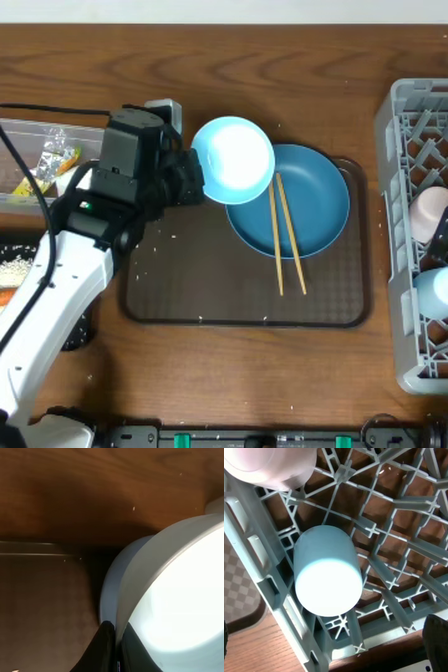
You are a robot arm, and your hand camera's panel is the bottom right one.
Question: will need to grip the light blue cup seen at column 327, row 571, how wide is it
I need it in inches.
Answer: 2.2

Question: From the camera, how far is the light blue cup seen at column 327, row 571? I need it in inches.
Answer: 6.5

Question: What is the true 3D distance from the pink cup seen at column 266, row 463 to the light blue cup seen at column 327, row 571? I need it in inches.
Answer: 3.7

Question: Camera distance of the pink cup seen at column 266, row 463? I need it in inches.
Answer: 5.7

